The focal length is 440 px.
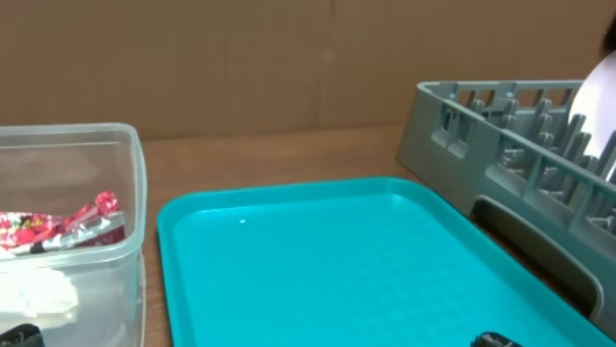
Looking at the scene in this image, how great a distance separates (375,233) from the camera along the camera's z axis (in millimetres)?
445

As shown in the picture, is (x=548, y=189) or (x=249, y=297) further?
(x=548, y=189)

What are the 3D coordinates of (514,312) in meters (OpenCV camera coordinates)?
(0.164, 0.111, 0.366)

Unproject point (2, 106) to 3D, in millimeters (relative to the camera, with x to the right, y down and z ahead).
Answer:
(-368, -81, 497)

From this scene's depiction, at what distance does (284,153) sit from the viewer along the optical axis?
0.598 metres

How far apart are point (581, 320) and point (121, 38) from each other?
21.12 inches

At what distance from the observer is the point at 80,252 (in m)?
0.210

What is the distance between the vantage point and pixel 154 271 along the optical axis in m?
0.356

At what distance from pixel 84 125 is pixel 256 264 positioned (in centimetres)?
18.4

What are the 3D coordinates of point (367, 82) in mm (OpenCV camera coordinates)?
(87, -136, 682)

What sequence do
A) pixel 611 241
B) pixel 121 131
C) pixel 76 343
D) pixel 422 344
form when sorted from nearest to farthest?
1. pixel 76 343
2. pixel 422 344
3. pixel 121 131
4. pixel 611 241

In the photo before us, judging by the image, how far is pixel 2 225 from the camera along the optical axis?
1.071ft

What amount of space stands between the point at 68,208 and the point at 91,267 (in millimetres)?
194

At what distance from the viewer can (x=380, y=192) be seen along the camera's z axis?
1.696 feet

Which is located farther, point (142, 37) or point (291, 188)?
point (142, 37)

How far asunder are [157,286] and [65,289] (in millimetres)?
125

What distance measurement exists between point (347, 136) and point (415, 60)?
0.157 m

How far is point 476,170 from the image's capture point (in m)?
0.492

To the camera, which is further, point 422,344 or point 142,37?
point 142,37

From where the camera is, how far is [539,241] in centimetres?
42.4

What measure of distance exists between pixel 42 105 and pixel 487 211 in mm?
529

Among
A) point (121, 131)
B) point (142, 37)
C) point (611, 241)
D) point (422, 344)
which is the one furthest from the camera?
point (142, 37)

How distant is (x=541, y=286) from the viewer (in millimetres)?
383
